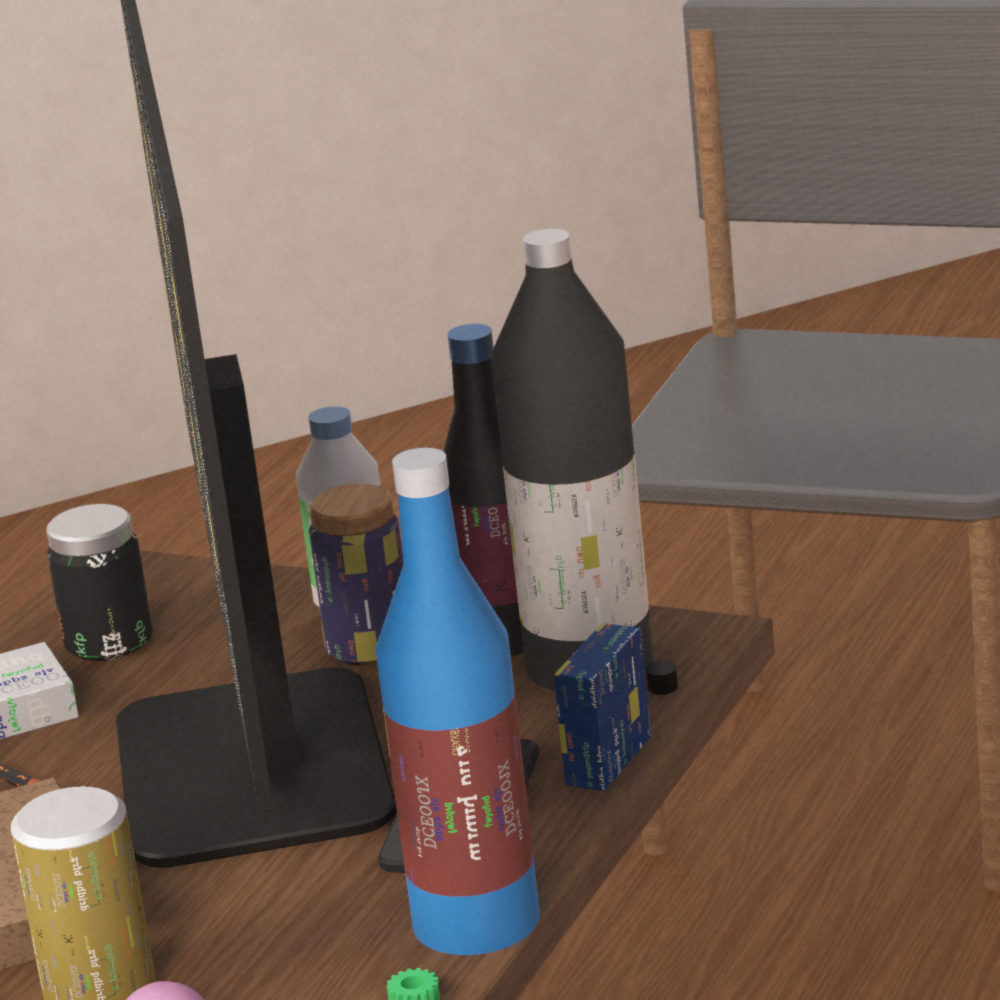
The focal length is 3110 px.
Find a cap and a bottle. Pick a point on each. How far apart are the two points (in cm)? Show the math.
Cap: pixel (662, 677), depth ~ 207.4 cm
Bottle: pixel (567, 463), depth ~ 202.3 cm
Gap in the image plane ~ 15.6 cm
Depth gap = 207.4 - 202.3 = 5.1 cm
Straight-line distance = sqrt(gap in the image plane**2 + depth gap**2) = sqrt(15.6**2 + 5.1**2) = 16.4 cm
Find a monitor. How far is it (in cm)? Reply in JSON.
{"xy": [202, 727], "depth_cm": 208.3}
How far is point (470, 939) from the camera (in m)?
1.81
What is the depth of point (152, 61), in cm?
430.2
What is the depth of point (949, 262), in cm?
497.6
